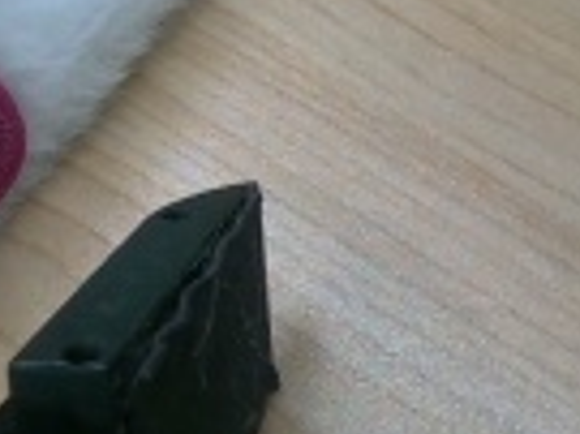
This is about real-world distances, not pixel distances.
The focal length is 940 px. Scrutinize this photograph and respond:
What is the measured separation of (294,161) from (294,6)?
0.03 metres

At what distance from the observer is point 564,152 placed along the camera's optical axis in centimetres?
11.6

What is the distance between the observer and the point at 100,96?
0.441ft

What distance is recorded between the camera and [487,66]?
12.5 centimetres

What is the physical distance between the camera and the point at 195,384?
7.7cm

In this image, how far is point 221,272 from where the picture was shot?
0.08 m

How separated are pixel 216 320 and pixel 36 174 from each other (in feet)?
0.18

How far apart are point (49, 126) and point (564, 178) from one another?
0.220ft

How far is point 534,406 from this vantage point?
4.00 inches

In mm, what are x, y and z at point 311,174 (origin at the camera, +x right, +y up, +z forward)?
(3, 6, 122)

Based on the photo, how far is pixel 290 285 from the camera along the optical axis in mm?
115

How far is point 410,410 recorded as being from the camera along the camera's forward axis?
10.5 cm

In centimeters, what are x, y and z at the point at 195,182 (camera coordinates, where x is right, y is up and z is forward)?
(-1.1, 0.5, 12.5)

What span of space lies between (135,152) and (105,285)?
5.4 centimetres

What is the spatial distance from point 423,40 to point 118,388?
78 mm

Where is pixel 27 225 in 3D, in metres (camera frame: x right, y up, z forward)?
(-0.032, -0.001, 0.126)

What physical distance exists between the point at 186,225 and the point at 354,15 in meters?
0.06

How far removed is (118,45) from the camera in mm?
136
